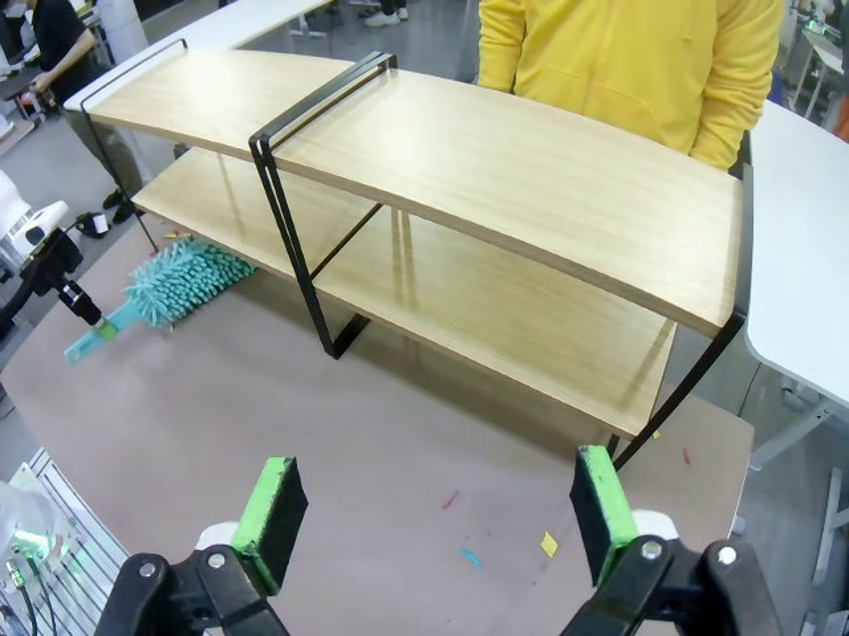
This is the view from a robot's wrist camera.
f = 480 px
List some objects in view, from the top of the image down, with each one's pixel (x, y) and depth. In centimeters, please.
- white table: [240, 23], 149.1 cm
- teal microfiber duster: [190, 273], 69.6 cm
- white table: [796, 322], 65.0 cm
- yellow paper scrap: [548, 543], 51.3 cm

